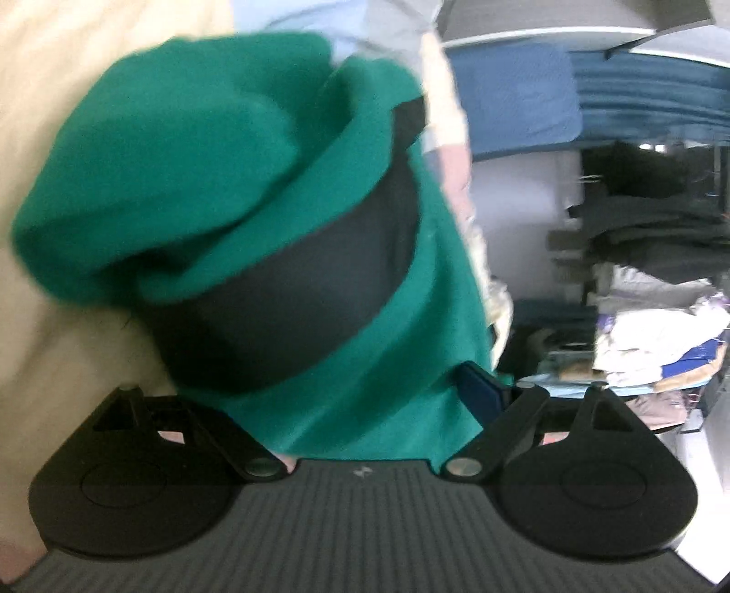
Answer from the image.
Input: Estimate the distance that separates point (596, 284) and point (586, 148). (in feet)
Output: Roughly 2.7 feet
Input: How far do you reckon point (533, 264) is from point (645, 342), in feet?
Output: Roughly 4.2 feet
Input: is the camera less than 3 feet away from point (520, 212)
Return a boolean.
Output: False
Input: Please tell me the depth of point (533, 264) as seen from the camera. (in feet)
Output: Roughly 7.4 feet
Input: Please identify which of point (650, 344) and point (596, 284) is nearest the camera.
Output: Point (650, 344)
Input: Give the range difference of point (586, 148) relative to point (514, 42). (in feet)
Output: Roughly 2.5 feet
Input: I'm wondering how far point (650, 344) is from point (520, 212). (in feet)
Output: Roughly 4.4 feet
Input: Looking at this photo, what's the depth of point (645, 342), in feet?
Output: Roughly 3.4 feet
